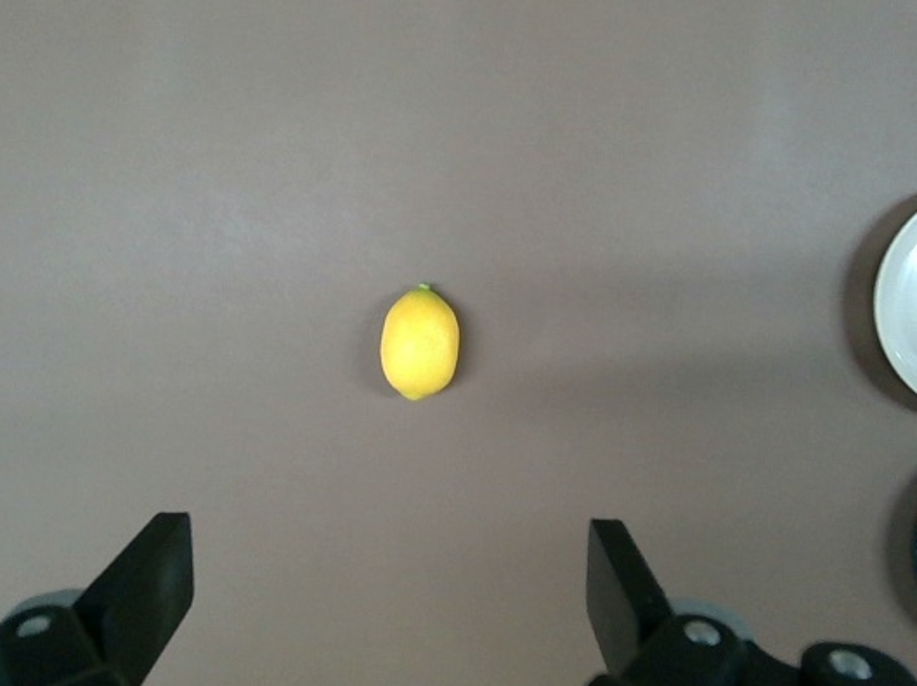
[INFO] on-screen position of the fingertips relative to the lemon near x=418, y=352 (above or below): below
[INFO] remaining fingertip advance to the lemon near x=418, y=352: 35.1 centimetres
